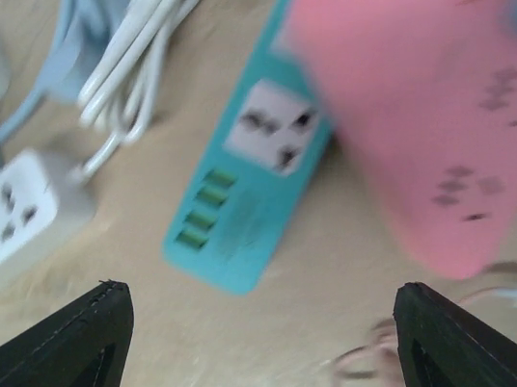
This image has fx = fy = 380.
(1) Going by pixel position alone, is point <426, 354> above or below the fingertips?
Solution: In the camera image, point <426, 354> is below the fingertips.
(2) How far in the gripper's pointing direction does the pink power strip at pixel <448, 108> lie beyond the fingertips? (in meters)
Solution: Approximately 0.070m.
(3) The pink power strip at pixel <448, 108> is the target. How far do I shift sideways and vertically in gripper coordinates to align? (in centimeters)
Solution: The sideways and vertical offset from the gripper's axis to the pink power strip at pixel <448, 108> is 7.0cm right and 3.1cm up.
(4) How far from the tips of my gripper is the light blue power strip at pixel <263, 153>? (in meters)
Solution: Looks like 0.088m.
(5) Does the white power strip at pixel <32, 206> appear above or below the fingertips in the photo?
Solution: The white power strip at pixel <32, 206> appears above the fingertips in the photo.
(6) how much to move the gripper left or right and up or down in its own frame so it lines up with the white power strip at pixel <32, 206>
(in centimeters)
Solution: Aligning the claw with the white power strip at pixel <32, 206> in the tool frame takes 13.6cm left and 4.2cm down.
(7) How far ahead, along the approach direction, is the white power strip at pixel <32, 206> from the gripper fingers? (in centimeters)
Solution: About 11.5cm, forward only.
